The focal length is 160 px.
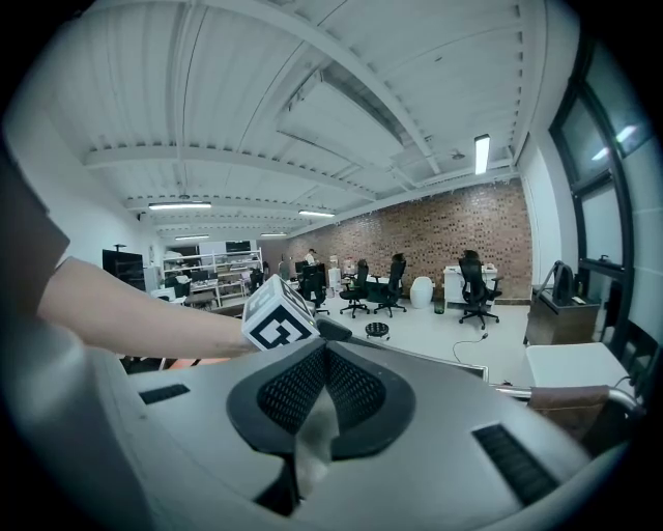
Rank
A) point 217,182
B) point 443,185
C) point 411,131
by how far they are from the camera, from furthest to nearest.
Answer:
1. point 443,185
2. point 217,182
3. point 411,131

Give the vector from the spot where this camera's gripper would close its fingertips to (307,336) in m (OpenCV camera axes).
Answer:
(-0.015, 0.030, 0.065)

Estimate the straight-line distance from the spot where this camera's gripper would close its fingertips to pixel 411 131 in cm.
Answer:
245.6

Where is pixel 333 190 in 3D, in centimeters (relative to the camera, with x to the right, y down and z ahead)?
(16.9, -185.8, 367.2)

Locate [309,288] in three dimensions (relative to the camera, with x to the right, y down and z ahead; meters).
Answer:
(-0.339, 0.474, 3.068)

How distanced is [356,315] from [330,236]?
3.201 metres

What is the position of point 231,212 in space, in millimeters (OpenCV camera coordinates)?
(-2715, -1517, 3968)

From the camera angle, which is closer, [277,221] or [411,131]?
[411,131]

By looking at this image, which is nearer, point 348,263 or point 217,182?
point 217,182

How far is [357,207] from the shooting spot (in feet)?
14.844

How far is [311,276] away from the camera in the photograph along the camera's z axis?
3.031m

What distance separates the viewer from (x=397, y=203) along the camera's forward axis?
12.077 ft

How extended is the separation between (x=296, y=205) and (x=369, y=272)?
2.902 metres

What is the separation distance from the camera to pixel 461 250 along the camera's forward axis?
2.725 m

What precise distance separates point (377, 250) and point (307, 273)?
225.1 centimetres

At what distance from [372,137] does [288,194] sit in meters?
2.612

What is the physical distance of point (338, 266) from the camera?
5389mm

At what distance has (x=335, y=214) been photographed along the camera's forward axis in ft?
15.198

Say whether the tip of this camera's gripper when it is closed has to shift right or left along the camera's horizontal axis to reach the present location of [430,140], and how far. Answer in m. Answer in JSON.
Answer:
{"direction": "right", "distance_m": 1.641}

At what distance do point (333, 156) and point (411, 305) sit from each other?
344.4 cm

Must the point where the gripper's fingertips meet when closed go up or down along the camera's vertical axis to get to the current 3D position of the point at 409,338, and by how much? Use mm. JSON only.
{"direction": "down", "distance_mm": 1052}

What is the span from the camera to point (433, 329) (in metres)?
2.136

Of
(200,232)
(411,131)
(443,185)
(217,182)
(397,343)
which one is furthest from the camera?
(200,232)

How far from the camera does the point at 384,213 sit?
3.985 m

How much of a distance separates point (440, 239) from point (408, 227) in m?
0.822

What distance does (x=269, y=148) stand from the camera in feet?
6.214

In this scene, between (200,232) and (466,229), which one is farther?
(200,232)
